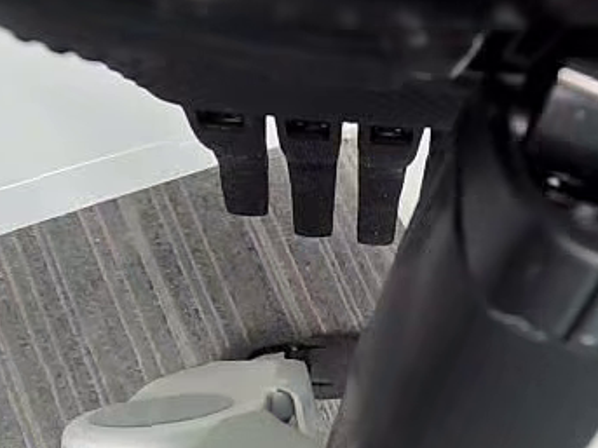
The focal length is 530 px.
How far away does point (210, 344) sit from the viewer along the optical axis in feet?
2.015

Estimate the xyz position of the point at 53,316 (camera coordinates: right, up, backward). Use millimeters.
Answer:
(-255, -100, -620)

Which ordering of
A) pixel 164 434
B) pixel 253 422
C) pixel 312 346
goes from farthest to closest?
pixel 312 346 > pixel 164 434 > pixel 253 422

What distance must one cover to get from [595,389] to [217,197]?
2.028ft

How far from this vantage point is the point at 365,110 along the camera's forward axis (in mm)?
77

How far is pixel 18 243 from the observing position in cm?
63.7

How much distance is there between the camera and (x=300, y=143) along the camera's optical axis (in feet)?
0.385

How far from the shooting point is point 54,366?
0.608 meters

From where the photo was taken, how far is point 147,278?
63.1cm

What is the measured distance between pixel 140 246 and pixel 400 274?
1.986 feet

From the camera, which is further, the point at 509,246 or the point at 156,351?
the point at 156,351

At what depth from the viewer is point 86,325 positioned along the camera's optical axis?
2.029 feet

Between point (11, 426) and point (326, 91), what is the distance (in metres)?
0.637

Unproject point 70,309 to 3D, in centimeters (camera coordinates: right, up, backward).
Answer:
(-23.9, -9.3, -62.2)

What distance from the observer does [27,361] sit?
1.999ft

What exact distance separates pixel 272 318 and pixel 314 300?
0.051 m

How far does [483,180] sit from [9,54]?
0.412 m

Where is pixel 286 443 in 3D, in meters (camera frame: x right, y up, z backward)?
(-0.003, -0.067, -0.163)

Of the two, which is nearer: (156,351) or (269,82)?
(269,82)

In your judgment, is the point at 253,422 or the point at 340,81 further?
the point at 253,422

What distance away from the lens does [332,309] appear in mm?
624

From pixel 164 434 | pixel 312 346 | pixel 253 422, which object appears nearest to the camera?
pixel 253 422

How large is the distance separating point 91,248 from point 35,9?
61.1cm
